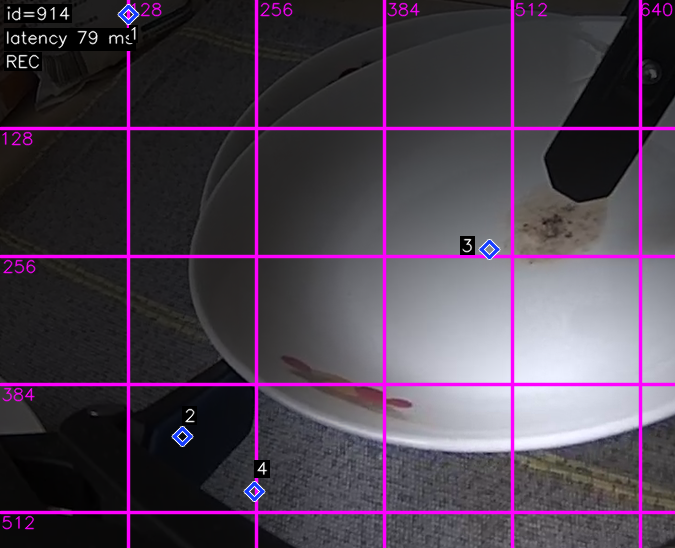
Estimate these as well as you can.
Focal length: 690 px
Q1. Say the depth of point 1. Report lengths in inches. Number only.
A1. 13.2

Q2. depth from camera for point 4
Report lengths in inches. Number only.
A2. 7.4

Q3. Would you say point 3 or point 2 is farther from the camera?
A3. point 3

